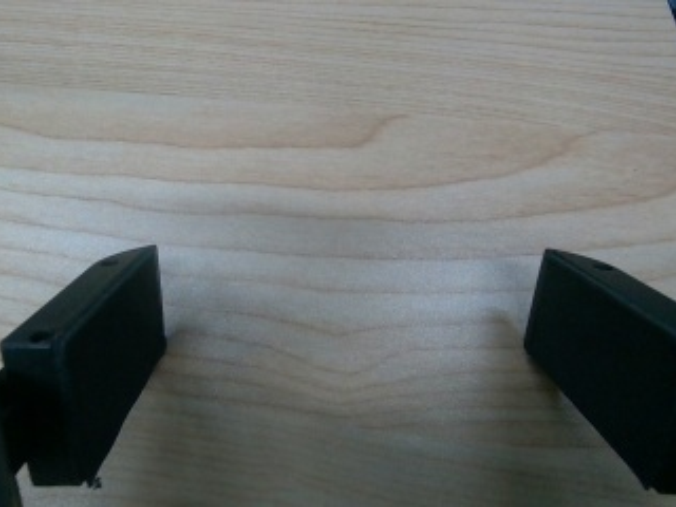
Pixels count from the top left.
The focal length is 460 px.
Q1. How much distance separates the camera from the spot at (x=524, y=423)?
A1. Around 10.1 centimeters.

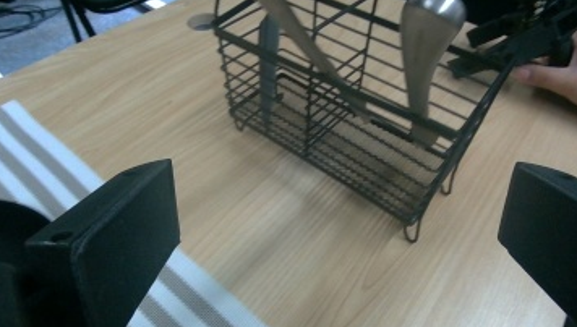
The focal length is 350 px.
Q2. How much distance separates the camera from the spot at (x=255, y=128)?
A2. Around 36.6 centimeters.

